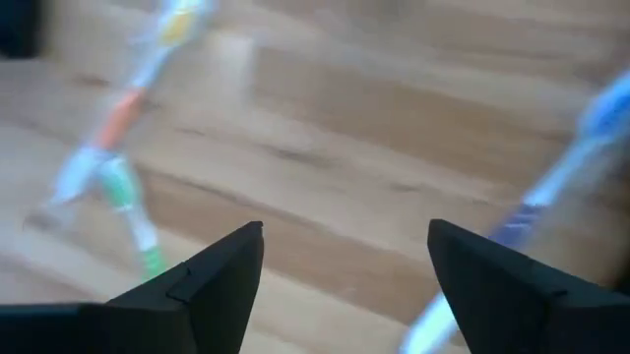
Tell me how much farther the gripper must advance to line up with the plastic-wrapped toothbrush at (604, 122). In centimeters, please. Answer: 3.7 centimeters
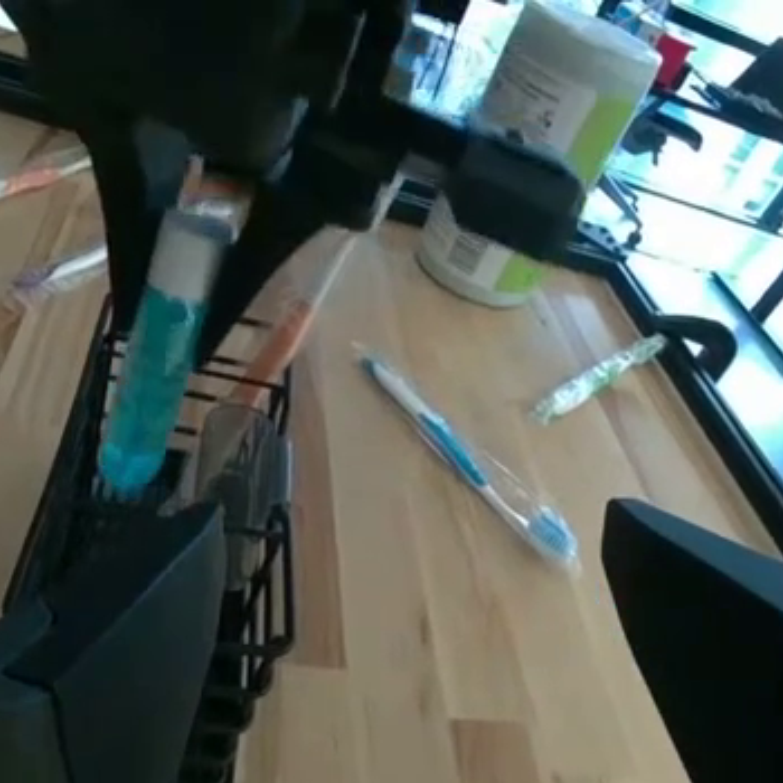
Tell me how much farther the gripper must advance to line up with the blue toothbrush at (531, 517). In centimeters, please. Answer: 27.0 centimeters
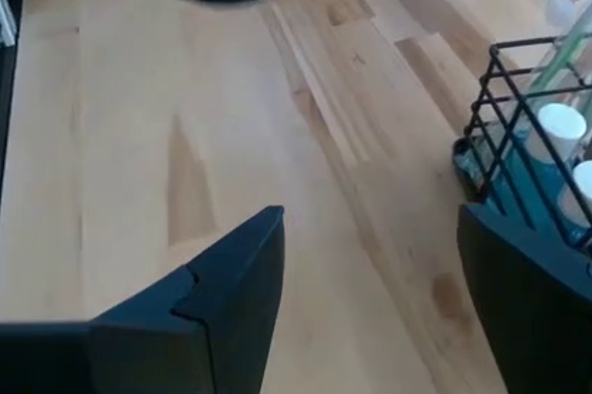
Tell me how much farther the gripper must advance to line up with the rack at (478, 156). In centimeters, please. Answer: 16.8 centimeters
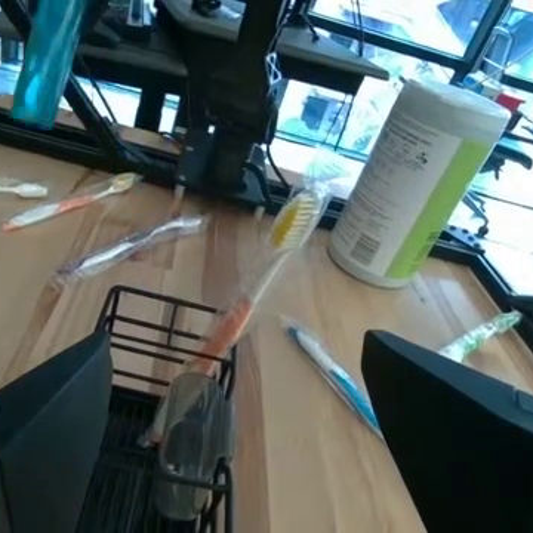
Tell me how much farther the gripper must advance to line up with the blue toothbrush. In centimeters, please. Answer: 24.3 centimeters
